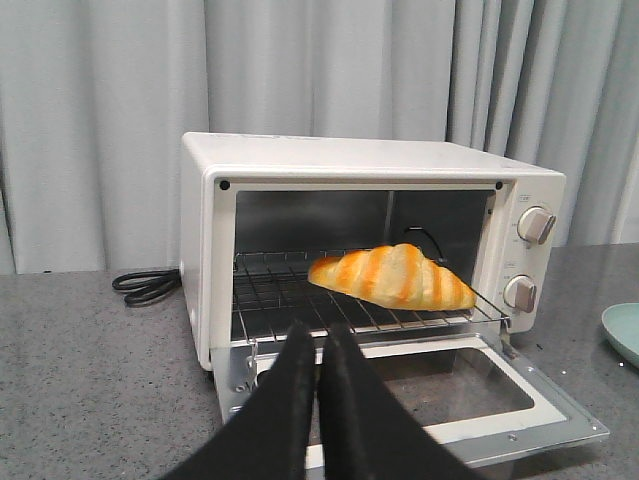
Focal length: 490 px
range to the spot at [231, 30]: 652 mm
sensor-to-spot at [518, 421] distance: 385 mm
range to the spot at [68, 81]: 585 mm
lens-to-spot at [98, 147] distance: 639 mm
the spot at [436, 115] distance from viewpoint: 794 mm
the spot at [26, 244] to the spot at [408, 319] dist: 482 mm
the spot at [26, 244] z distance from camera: 628 mm
